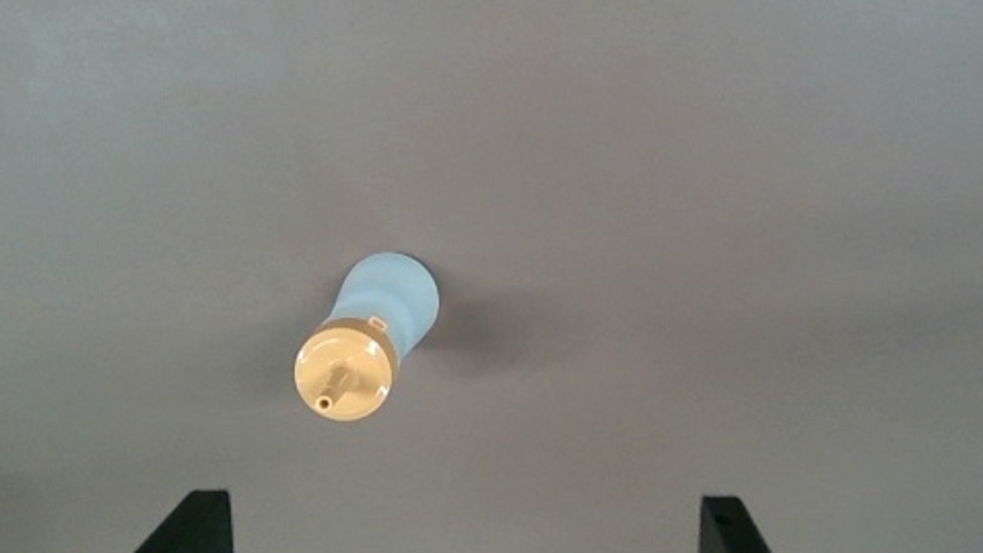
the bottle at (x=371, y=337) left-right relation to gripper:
Left.
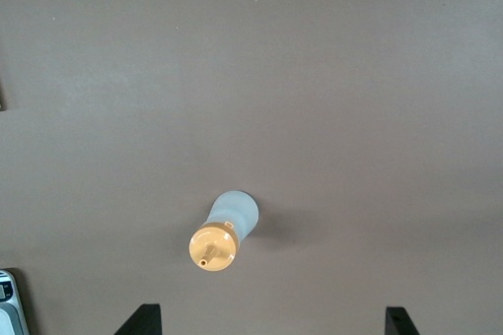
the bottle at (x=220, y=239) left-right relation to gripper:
Left.
